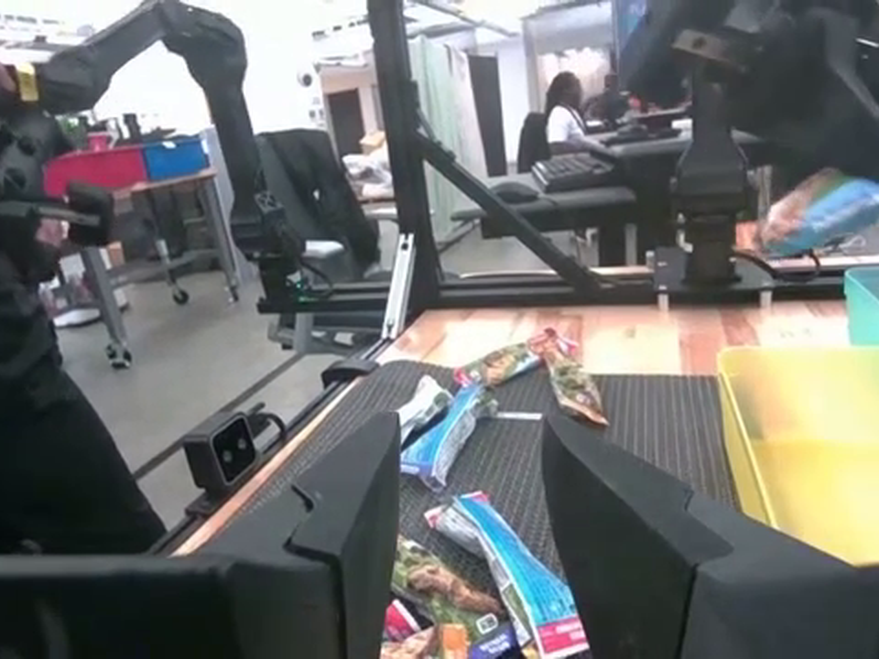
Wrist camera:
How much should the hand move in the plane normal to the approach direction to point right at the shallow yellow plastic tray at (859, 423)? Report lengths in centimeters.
Right 28.8 cm, then down 13.9 cm
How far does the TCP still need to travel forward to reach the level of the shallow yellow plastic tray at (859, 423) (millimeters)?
~255 mm
